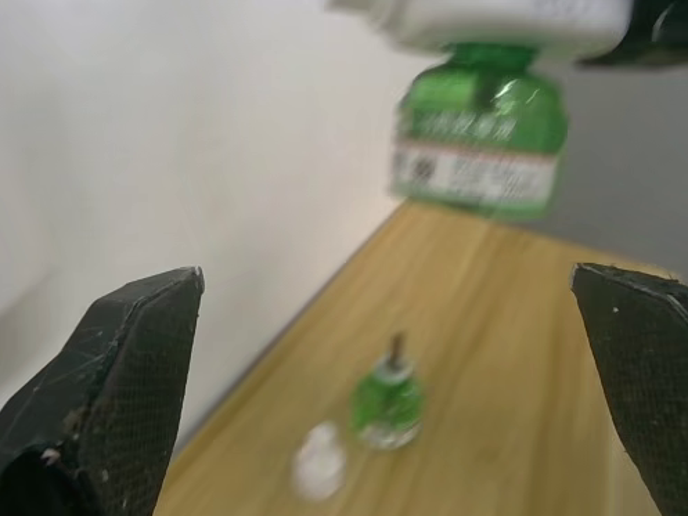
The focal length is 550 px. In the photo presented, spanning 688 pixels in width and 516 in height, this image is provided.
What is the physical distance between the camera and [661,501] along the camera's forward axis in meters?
0.08

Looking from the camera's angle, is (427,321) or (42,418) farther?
(427,321)

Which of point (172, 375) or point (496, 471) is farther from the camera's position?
point (496, 471)

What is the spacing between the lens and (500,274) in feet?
1.72

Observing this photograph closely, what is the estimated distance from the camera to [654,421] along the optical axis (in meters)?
0.08

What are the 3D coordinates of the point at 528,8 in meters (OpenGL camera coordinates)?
(0.033, 0.045, -0.096)

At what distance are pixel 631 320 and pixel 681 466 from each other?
21 mm

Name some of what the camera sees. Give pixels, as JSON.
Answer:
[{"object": "fitted green bottle", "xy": [481, 132]}]

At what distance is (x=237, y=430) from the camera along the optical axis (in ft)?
1.17

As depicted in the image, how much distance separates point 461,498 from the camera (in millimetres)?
331

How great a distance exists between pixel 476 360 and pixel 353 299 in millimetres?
117

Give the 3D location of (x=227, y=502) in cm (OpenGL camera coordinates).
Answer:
(-6.7, -14.0, -31.8)

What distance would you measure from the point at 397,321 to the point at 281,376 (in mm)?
113

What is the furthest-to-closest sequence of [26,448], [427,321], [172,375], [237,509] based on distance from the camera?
[427,321], [237,509], [172,375], [26,448]

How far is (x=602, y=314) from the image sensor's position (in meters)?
0.09

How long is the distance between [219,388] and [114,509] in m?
0.31

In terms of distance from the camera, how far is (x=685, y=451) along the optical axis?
0.236 ft

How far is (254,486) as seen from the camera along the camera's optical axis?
326mm
